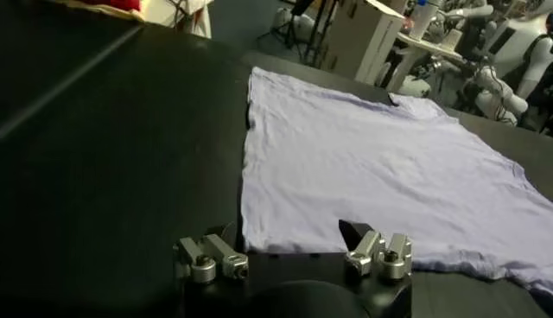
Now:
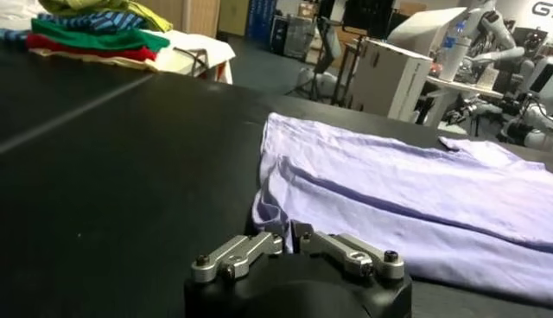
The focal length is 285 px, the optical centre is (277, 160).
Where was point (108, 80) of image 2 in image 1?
[101, 33]
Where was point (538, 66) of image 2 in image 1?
[500, 28]
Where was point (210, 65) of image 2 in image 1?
[190, 12]
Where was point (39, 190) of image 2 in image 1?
[84, 140]
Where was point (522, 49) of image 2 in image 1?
[491, 8]
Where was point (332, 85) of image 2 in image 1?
[309, 29]
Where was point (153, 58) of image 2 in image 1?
[138, 7]
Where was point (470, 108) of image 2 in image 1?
[435, 65]
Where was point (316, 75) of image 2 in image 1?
[294, 17]
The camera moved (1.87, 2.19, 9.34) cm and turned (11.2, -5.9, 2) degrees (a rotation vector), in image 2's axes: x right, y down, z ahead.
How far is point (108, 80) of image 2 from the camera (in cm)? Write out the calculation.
Match in image 1: (101, 33)
Lens distortion: small
Without the rotation = (101, 33) rotated by (-11.2, 5.9, -2) degrees = (145, 105)
Parallax in x = 145 - 108 = 37 px
Pixels from centre = 145 - 277 = -132 px
Depth = (focal length × move right - pixels from centre × move ahead) / parallax = (285 × 1.87 - (-132) × 9.34) / 37 = (532.95 - (-1232.88)) / 37 = 1765.83 / 37 = 47.7 cm
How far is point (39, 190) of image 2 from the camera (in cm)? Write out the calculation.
Match in image 1: (84, 140)
Lens distortion: small
Without the rotation = (84, 140) rotated by (-11.2, 5.9, -2) degrees = (123, 201)
Parallax in x = 123 - 39 = 84 px
Pixels from centre = 123 - 277 = -154 px
Depth = (focal length × move right - pixels from centre × move ahead) / parallax = (285 × 1.87 - (-154) × 9.34) / 84 = (532.95 - (-1438.36)) / 84 = 1971.31 / 84 = 23.5 cm
